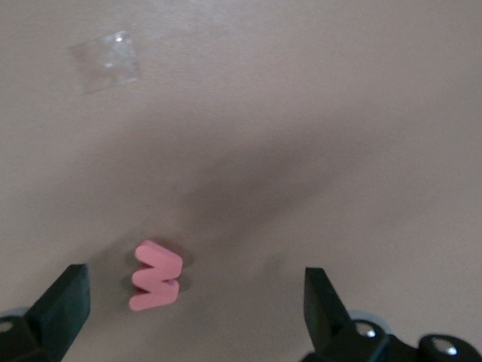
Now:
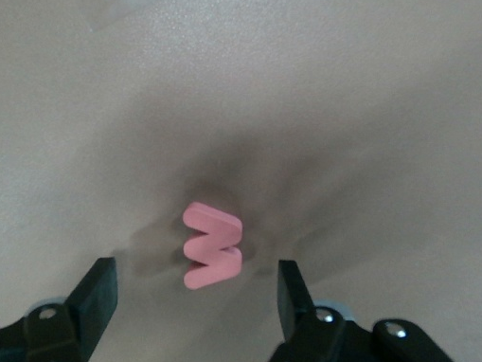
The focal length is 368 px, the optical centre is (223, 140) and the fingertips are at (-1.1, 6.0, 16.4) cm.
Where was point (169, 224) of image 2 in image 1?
[122, 255]
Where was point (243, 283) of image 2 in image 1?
[178, 310]
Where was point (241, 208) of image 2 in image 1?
[183, 249]
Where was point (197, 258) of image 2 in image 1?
[142, 286]
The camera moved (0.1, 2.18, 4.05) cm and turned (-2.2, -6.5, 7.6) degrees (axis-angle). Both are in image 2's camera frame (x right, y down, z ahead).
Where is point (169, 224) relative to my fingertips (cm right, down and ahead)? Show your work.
In image 1: (122, 255)
Lens distortion: small
Without the rotation = (122, 255) rotated by (2.2, 6.5, -7.6) degrees = (181, 247)
Parallax in y = 247 − 224 = 23 px
Pixels from centre = 247 − 140 = 107 px
Depth = (focal length × move down − pixels from centre × move ahead) ÷ parallax = (368 × 2.18 − 107 × 4.05) ÷ 23 = (802.24 − 433.35) ÷ 23 = 368.89 ÷ 23 = 16.0 cm
Right of the camera = (x − centre x) × depth ÷ focal length = (169 − 223) × 16.0 ÷ 368 = -2.3 cm
Down from the camera = (y − centre y) × depth ÷ focal length = (224 − 140) × 16.0 ÷ 368 = 3.7 cm
From the fingertips = (right, down, depth) − fingertips = (-2.3, 3.7, 16.0) − (-1.1, 6.0, 16.4) = (-1.2, -2.3, -0.4) cm
Is that point where the fingertips would close? no
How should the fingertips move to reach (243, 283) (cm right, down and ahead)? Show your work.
In image 1: (178, 310)
Lens distortion: small
Without the rotation = (178, 310) rotated by (2.2, 6.5, -7.6) degrees = (242, 294)
Parallax in y = 294 − 283 = 11 px
Pixels from centre = 294 − 140 = 154 px
Depth = (focal length × move down − pixels from centre × move ahead) ÷ parallax = (368 × 2.18 − 154 × 4.05) ÷ 11 = (802.24 − 623.7) ÷ 11 = 178.54 ÷ 11 = 16.2 cm
Right of the camera = (x − centre x) × depth ÷ focal length = (243 − 223) × 16.2 ÷ 368 = 0.9 cm
Down from the camera = (y − centre y) × depth ÷ focal length = (283 − 140) × 16.2 ÷ 368 = 6.3 cm
From the fingertips = (right, down, depth) − fingertips = (0.9, 6.3, 16.2) − (-1.1, 6.0, 16.4) = (2.0, 0.3, -0.2) cm
Is that point where the fingertips would close? yes
